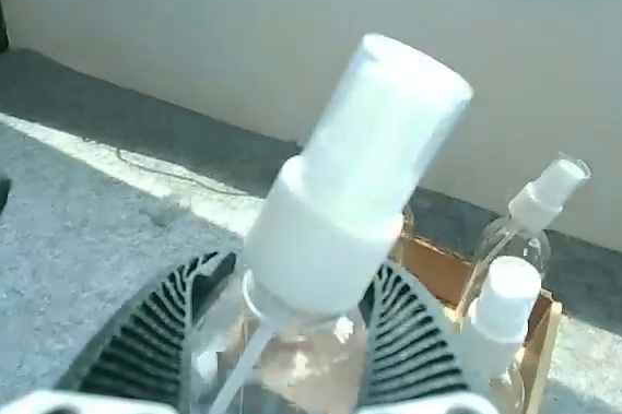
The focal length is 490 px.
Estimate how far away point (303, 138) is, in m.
0.531
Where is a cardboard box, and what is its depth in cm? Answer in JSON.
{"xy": [441, 269], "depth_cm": 35.3}
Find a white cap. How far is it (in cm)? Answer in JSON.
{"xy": [538, 203], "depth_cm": 26.1}
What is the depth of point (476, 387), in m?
0.079
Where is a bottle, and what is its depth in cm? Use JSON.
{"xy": [278, 347], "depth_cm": 9.9}
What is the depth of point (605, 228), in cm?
42.6
